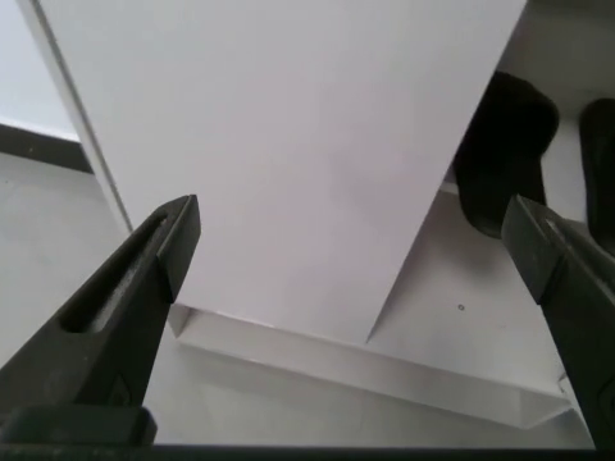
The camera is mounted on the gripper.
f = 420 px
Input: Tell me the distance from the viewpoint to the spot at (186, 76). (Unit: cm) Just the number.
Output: 27.3
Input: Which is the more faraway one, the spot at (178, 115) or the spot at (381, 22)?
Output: spot at (178, 115)
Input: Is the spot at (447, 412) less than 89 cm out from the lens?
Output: Yes.
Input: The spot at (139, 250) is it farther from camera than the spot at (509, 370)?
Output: No.
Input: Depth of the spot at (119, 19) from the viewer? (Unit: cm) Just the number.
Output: 25.4
